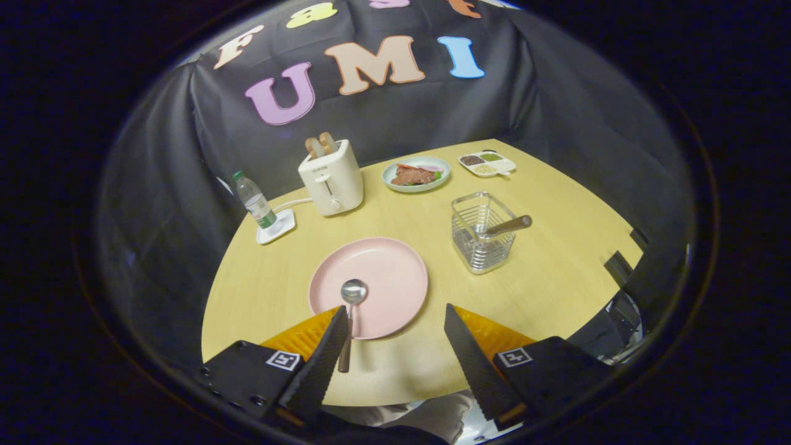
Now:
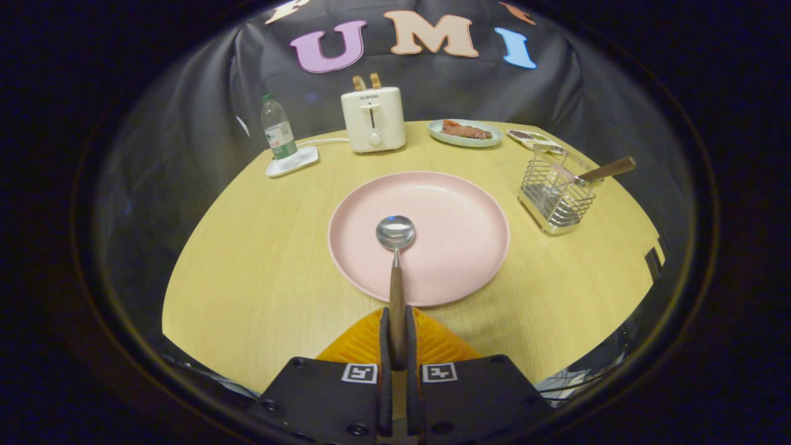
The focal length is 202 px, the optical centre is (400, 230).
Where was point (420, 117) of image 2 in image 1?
[381, 156]
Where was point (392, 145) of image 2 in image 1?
[351, 206]
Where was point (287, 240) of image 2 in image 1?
[286, 300]
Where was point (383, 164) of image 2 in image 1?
[346, 225]
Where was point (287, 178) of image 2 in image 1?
[274, 244]
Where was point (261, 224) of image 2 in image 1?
[264, 287]
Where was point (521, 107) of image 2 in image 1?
[475, 122]
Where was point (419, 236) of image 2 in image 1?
[370, 291]
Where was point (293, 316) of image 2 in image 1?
hidden
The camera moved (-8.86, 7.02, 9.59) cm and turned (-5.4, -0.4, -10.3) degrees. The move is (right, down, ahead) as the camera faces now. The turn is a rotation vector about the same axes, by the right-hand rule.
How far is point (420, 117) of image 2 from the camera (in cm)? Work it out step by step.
Match in image 1: (381, 156)
Lens distortion: too large to triangulate
Depth ~ 68.4 cm
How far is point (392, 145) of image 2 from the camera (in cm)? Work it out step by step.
Match in image 1: (351, 206)
Lens distortion: too large to triangulate
Depth ~ 40.9 cm
